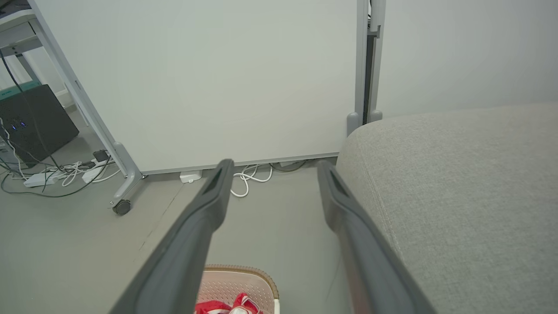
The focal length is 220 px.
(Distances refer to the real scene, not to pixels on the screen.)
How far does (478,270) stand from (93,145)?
7.026 ft

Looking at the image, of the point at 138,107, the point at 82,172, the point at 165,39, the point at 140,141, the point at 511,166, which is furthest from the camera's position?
the point at 82,172

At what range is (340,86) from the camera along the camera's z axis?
2.291ft

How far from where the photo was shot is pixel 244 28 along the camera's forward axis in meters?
0.621

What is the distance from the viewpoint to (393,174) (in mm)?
311

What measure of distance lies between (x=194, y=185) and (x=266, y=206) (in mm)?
379

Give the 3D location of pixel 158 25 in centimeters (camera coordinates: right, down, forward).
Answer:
(-35.8, -39.2, 62.7)

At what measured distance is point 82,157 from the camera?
4.779 feet

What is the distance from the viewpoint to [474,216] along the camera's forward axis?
219 mm

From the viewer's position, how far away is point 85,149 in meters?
1.554

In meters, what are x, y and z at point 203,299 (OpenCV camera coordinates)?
(-0.173, 0.340, 0.491)

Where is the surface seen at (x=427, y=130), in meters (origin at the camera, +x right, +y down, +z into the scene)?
(0.265, -0.043, 0.371)

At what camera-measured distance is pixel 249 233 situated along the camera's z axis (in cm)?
69.4

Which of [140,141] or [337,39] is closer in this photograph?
[337,39]

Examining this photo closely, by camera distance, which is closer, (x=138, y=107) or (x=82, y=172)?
(x=138, y=107)

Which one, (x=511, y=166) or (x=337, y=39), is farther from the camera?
(x=337, y=39)

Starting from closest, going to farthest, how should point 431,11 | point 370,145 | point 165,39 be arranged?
point 370,145 < point 431,11 < point 165,39

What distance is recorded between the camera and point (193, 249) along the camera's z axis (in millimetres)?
66

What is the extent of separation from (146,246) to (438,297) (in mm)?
817

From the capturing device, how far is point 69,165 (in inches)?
51.14

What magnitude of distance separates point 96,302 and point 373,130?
0.866 m

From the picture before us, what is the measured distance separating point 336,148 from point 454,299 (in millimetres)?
684

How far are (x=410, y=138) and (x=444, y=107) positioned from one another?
50.4cm
